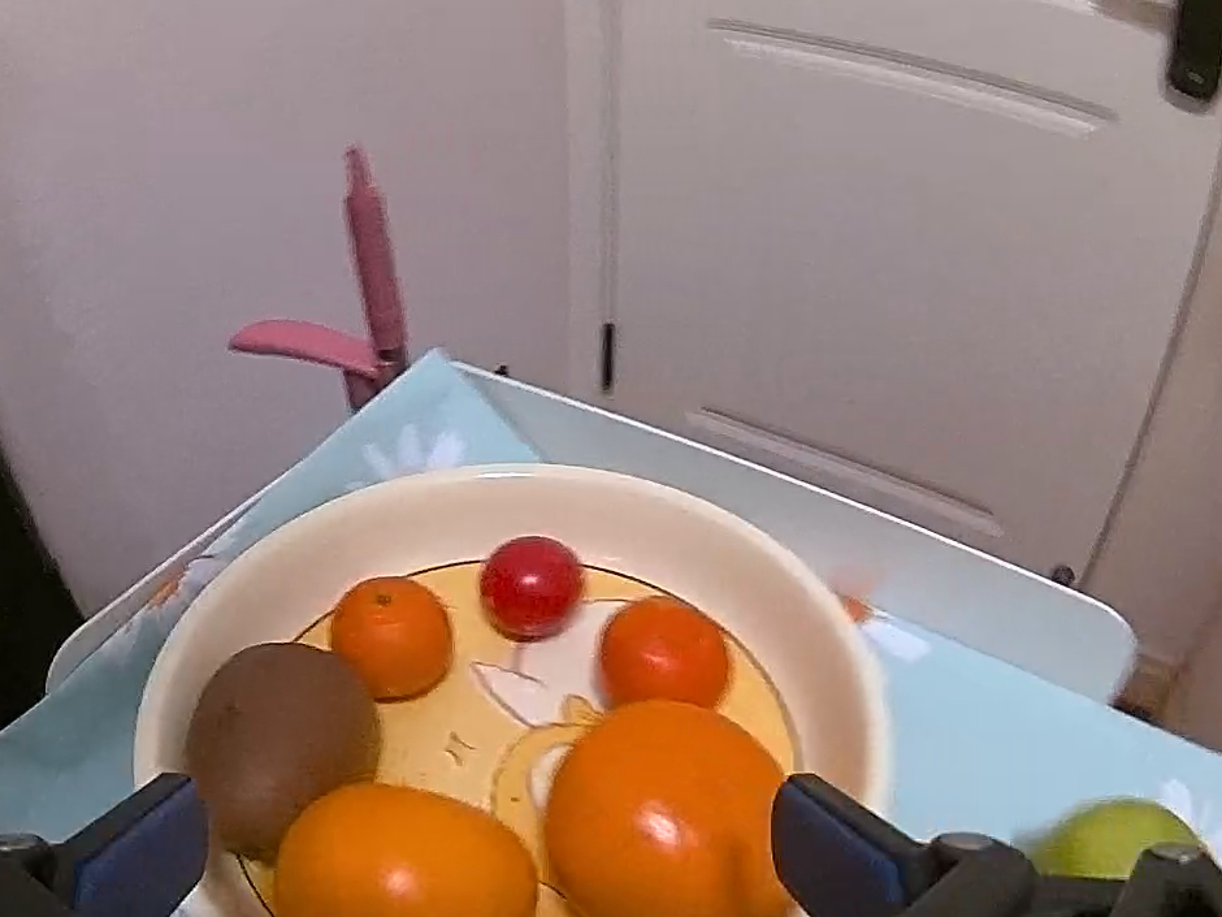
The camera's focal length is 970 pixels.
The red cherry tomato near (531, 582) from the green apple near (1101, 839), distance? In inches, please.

7.0 in

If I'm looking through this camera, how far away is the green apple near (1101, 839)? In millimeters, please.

192 mm

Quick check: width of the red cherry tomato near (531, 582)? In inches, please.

1.2 in

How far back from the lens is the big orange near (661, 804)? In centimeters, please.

20.3 cm

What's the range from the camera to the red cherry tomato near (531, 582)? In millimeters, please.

293 mm

